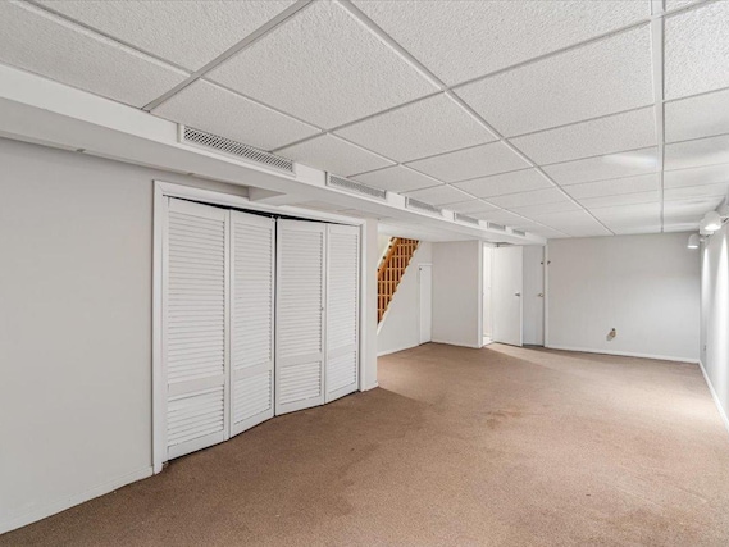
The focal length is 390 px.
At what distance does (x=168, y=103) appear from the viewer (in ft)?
5.76

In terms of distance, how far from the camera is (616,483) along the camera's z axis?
2.60 metres

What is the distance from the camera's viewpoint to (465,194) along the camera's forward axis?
3.48m

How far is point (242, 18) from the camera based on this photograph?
1.17m

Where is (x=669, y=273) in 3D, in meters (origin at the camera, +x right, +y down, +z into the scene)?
(5.14, 0.00, 6.32)

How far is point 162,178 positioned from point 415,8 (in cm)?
237

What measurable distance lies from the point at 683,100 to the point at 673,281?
6.14 metres

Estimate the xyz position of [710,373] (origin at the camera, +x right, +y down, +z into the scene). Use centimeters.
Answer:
(450, 130, 486)

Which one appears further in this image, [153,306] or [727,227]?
[727,227]

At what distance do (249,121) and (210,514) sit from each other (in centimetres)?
227

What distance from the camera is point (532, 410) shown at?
4.02 meters

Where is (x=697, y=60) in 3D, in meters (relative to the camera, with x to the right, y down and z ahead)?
(1.15, -0.73, 1.29)

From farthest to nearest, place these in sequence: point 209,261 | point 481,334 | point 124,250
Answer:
point 481,334
point 209,261
point 124,250

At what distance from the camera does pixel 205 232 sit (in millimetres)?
3163

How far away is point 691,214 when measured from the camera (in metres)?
4.44

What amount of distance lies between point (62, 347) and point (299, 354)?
2060mm

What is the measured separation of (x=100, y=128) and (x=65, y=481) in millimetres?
2112

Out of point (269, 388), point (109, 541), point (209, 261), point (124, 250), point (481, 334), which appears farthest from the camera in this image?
point (481, 334)

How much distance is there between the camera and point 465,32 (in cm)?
120

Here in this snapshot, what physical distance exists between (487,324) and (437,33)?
8073 mm

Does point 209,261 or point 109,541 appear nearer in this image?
point 109,541

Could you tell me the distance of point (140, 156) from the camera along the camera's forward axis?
217 centimetres

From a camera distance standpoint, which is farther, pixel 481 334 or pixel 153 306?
pixel 481 334
